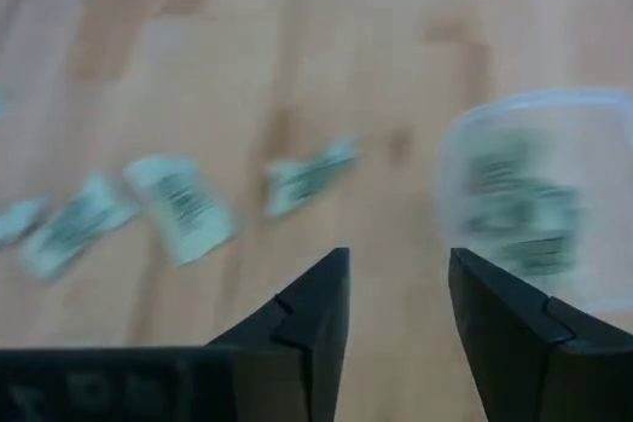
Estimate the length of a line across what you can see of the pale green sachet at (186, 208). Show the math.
Actual span: about 5.9 cm
Edge pixels: (155, 154), (210, 250)
Span in pixels = sqrt((210 - 155)^2 + (250 - 154)^2) = 111 px
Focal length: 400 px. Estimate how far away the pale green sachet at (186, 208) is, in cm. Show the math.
Depth = focal length * actual span / span in pixels = 400 * 5.9 / 111 = 21.3 cm
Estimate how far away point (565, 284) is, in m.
0.184
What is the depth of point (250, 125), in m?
0.221
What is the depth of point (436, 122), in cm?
21.5
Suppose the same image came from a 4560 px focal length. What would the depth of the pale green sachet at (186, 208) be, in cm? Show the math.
Depth = focal length * actual span / span in pixels = 4560 * 5.9 / 111 = 242.4 cm
